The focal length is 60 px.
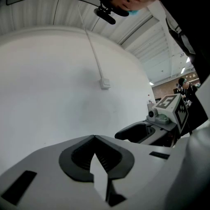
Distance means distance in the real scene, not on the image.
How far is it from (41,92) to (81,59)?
1.472 feet

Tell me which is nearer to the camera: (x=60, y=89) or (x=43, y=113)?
(x=43, y=113)

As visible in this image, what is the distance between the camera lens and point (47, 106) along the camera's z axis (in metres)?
0.272

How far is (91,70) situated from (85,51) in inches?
10.66

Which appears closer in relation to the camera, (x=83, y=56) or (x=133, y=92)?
(x=83, y=56)

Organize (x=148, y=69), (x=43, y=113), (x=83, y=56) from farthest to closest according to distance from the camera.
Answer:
(x=148, y=69) > (x=83, y=56) > (x=43, y=113)

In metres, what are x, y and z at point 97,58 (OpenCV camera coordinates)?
(-0.064, -0.516, 0.587)

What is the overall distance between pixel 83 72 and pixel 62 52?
29.3cm

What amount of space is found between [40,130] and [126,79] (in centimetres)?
101.0

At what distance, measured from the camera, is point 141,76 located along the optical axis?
1.313 metres

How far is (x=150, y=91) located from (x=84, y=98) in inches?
70.37

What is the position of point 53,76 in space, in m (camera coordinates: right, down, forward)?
(-0.344, -0.202, 0.311)

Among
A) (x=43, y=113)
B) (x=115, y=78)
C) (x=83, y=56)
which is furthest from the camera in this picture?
(x=115, y=78)

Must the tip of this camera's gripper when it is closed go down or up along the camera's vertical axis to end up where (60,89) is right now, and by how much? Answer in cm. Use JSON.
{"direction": "up", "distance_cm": 15.4}

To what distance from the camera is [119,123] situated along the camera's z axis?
581 millimetres

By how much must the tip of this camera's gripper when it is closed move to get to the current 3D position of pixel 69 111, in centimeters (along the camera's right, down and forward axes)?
(-21.0, -1.5, 23.5)

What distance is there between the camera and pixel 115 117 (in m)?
0.555

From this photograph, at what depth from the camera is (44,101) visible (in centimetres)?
26.4

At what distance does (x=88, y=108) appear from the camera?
425mm

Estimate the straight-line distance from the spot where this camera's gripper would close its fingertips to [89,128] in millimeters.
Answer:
325

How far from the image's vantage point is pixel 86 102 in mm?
420

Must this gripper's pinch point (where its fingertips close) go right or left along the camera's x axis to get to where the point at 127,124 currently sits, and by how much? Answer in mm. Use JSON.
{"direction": "right", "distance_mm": 251}

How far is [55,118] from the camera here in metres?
0.288

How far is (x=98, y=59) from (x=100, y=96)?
0.448 m

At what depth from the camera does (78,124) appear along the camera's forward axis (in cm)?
36.5

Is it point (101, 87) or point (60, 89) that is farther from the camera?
point (101, 87)

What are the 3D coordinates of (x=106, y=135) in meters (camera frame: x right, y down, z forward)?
(0.019, 0.241, 0.471)
